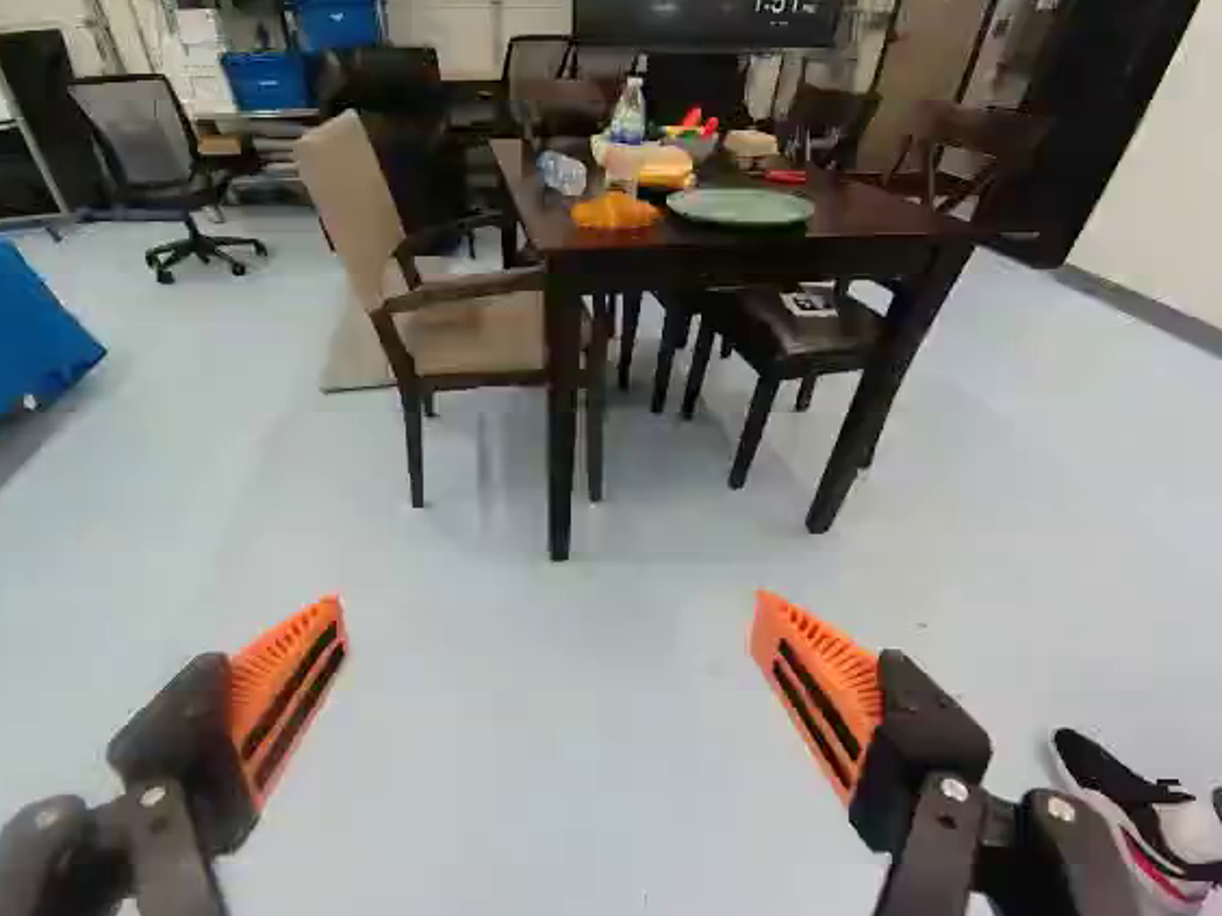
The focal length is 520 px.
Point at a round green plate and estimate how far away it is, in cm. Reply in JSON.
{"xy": [784, 205], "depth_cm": 93.7}
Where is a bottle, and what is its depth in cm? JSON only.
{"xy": [563, 172], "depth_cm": 100.3}
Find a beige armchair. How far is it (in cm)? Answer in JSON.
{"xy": [463, 331], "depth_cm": 116.2}
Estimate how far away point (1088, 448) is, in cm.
163.5
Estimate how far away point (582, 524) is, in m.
1.351
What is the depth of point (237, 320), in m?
2.338
